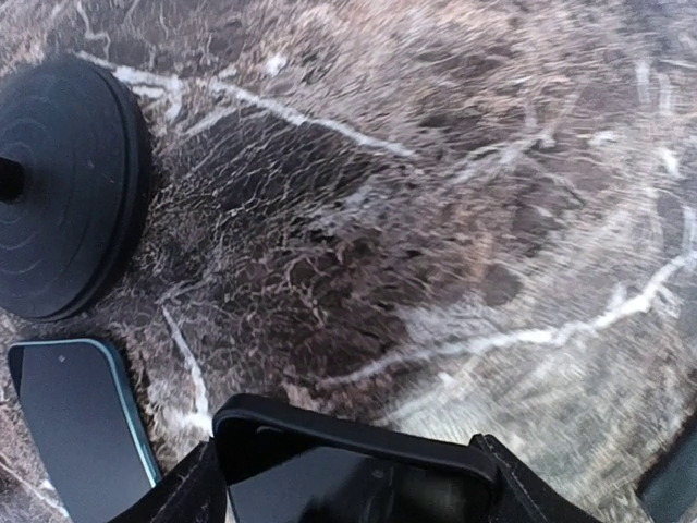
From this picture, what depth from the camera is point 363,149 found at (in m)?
0.12

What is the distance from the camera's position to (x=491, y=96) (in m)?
0.12

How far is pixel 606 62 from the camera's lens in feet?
0.40

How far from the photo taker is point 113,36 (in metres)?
0.12

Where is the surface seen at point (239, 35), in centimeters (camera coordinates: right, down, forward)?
(-3.9, -8.8, 12.3)

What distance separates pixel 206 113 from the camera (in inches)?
4.90

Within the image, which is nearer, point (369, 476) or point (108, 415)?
point (369, 476)

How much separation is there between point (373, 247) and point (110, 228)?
0.302 ft

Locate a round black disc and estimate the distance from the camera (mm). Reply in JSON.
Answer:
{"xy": [65, 185], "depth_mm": 109}

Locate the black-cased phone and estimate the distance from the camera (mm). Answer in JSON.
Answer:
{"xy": [349, 485], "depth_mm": 76}

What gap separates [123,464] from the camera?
4.89 inches

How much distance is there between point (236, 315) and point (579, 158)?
0.15 metres

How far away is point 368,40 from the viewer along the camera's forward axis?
0.12m

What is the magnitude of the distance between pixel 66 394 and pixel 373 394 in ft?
0.42

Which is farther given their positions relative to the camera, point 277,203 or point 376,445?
point 277,203

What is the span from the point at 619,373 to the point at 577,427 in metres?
0.03

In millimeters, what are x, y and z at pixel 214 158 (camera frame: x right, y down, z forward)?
(-45, -37, 126)

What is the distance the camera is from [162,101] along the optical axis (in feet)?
0.41
